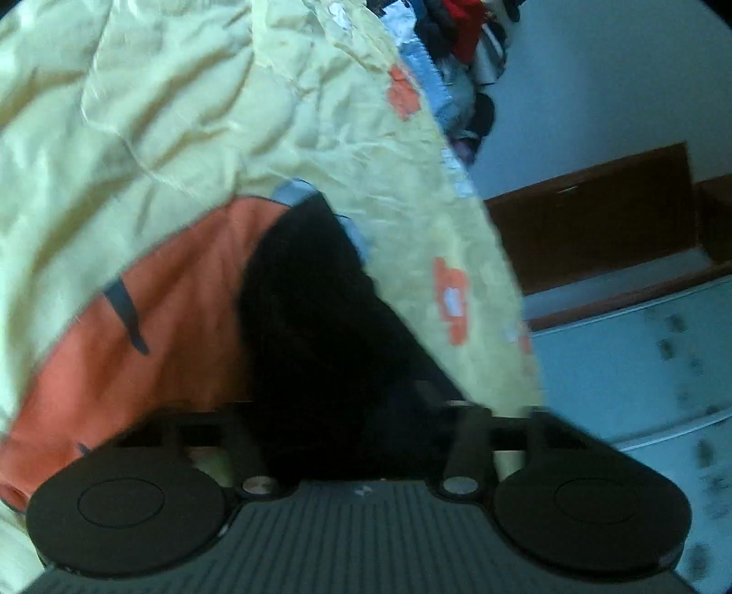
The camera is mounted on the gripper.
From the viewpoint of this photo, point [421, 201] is 35 centimetres away.
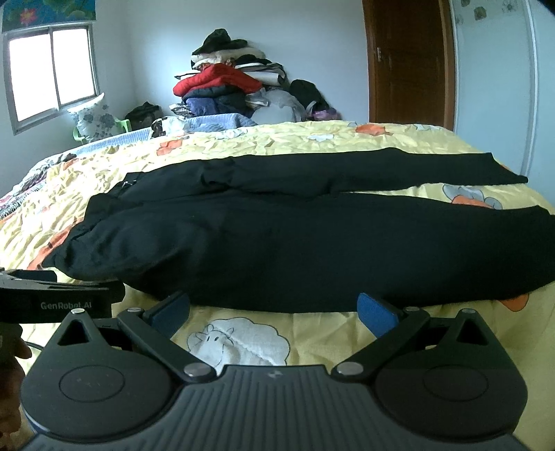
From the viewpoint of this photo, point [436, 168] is 39 centimetres away.
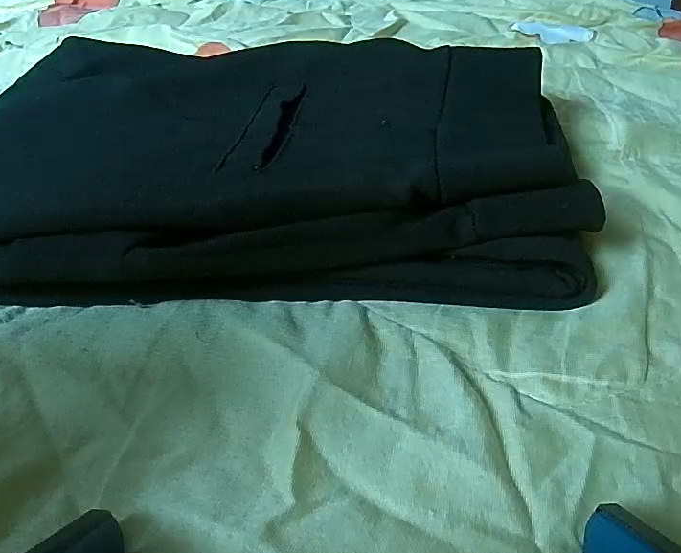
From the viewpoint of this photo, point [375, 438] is 16 centimetres away.
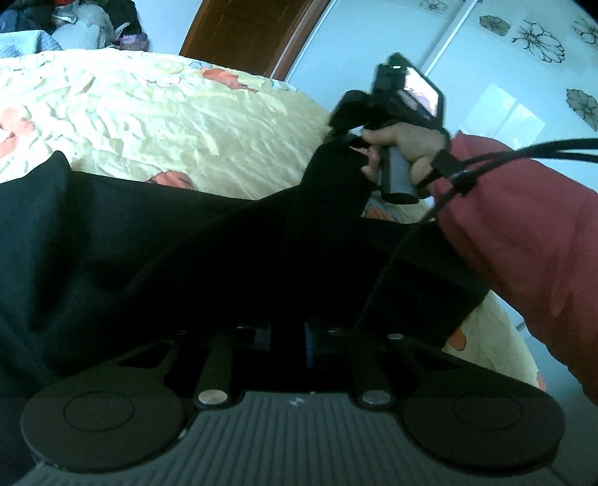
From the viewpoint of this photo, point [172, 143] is 23 centimetres away.
